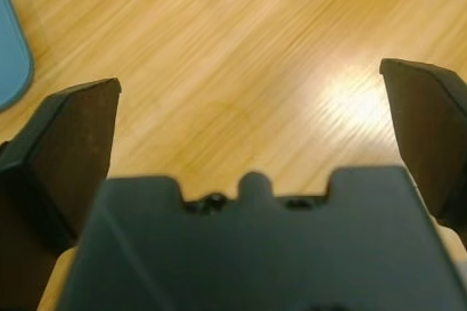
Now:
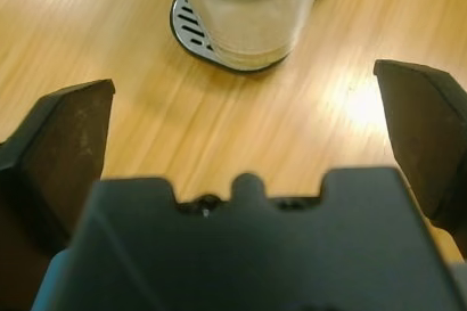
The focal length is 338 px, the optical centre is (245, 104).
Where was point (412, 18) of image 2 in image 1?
out of view
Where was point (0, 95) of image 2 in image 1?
out of view
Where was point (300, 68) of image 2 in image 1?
out of view
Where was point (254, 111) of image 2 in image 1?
out of view
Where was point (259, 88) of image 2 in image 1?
out of view
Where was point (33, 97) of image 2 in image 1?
out of view
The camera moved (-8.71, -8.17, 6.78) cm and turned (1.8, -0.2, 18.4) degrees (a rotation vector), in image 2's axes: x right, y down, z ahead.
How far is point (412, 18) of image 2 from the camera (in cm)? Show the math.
Match in image 1: out of view, so can't triangulate
Depth: about 24.0 cm
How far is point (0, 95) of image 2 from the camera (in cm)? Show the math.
Match in image 1: out of view, so can't triangulate
Depth: about 23.8 cm
